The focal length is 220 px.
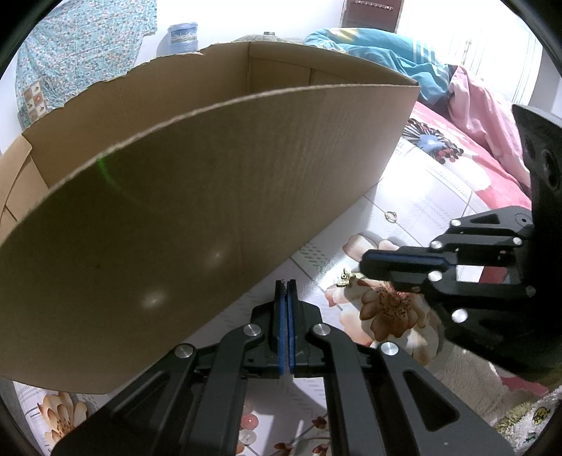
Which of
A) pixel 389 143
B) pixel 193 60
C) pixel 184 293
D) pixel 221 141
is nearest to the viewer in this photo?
pixel 221 141

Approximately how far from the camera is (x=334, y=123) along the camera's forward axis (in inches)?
2.56

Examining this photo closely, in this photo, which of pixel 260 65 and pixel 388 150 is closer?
pixel 388 150

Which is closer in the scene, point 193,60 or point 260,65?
point 193,60

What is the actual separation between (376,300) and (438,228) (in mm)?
113

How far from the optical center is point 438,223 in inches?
6.96

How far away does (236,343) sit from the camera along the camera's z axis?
2.77 inches

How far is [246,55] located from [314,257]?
0.868 ft

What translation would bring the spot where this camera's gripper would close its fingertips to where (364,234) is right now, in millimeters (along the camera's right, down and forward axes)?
(67, -36, 35)

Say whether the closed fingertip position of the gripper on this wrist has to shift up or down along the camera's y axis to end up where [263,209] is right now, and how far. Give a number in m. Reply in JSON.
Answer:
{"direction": "up", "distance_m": 0.044}

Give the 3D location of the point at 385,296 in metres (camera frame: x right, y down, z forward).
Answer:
(0.073, 0.042, 0.135)

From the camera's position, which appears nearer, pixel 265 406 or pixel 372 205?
pixel 265 406

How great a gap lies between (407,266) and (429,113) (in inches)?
19.52

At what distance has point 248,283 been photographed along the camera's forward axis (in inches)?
4.76

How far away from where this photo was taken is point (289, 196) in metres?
0.083

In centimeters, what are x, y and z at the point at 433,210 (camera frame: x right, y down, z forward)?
(16.0, -2.7, 18.4)

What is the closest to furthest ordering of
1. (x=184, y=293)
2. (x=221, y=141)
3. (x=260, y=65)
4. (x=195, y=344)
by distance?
(x=221, y=141)
(x=184, y=293)
(x=195, y=344)
(x=260, y=65)

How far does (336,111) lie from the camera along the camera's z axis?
60 mm

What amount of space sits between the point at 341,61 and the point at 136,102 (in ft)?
0.694

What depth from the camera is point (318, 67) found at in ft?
0.546

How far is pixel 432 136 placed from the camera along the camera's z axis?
0.250 m

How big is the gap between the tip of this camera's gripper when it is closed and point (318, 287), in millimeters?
25

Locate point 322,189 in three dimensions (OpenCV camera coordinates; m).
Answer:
(0.020, -0.023, 0.102)

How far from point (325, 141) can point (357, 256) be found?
4.10 inches

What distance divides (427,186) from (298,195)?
19.7cm

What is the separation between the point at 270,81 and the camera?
217 mm

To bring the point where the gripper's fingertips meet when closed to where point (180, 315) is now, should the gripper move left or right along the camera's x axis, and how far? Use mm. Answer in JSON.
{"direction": "left", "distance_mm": 44}
